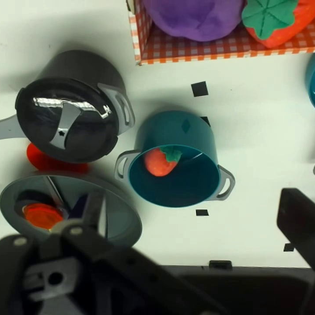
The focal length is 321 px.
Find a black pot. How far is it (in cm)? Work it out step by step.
Location: (85, 66)
Endpoints: (30, 83), (98, 159)
Size in the image = √((98 - 30)² + (159 - 83)²) = 102 px
Physical size ≈ 11.0 cm
Distance from the camera = focal length × physical size / size in the image = 321 × 11.0 / 102 = 34.6 cm
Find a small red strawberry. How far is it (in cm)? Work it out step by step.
Location: (158, 163)
Endpoints: (143, 162), (178, 162)
Size in the image = 178 - 143 = 35 px
Physical size ≈ 4.7 cm
Distance from the camera = focal length × physical size / size in the image = 321 × 4.7 / 35 = 43.1 cm
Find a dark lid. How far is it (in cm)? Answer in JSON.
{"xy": [86, 130], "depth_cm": 34.6}
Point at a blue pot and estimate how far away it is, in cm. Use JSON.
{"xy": [175, 130], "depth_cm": 38.2}
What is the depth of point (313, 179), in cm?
48.4
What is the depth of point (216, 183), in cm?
39.8
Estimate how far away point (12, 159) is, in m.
0.528
